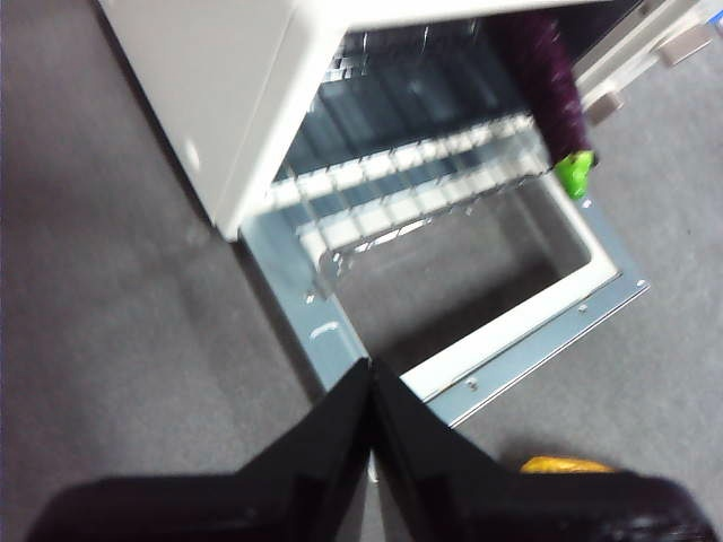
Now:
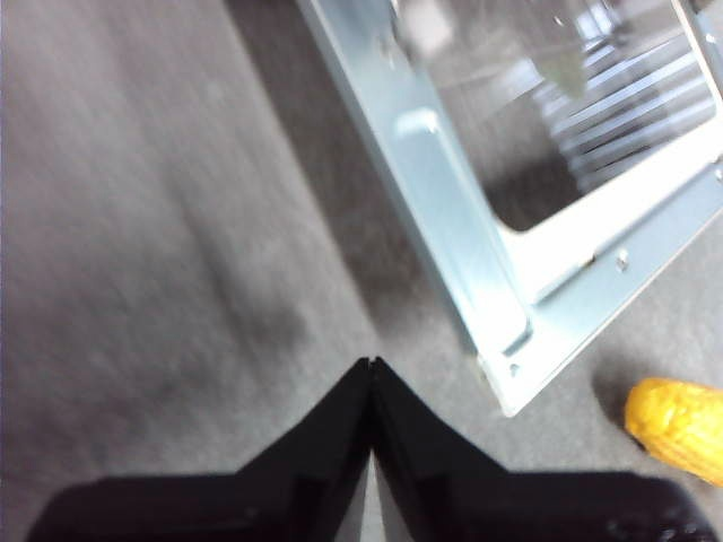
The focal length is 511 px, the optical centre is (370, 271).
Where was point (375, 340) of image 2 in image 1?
hidden
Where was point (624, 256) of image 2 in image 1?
[474, 381]
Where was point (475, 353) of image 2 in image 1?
hidden
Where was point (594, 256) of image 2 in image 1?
[453, 383]
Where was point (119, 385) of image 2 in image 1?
[186, 468]
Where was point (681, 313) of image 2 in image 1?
[593, 403]
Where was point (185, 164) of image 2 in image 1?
[219, 353]
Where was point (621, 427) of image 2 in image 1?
hidden
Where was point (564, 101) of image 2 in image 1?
[475, 262]
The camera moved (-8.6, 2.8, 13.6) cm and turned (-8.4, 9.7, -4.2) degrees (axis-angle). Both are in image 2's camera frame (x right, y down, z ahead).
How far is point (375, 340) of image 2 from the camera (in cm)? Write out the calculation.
Same point in image 1: hidden, so can't triangulate
Depth by eye ≈ 17.3 cm
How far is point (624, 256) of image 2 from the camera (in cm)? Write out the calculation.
Same point in image 1: (474, 381)
Lens distortion: small
Without the rotation = (474, 381) rotated by (8.4, -9.7, 4.2) degrees = (380, 307)
Shift in x = 380 − 624 = -244 px
Pixels from centre = 380 − 370 = 10 px
Depth = (focal length × move right − pixels from centre × move ahead) ÷ shift = (511 × (-8.6) − 10 × 13.6) ÷ (-244) = (-4394.6 − 136) ÷ (-244) = -4530.6 ÷ (-244) = 18.6 cm
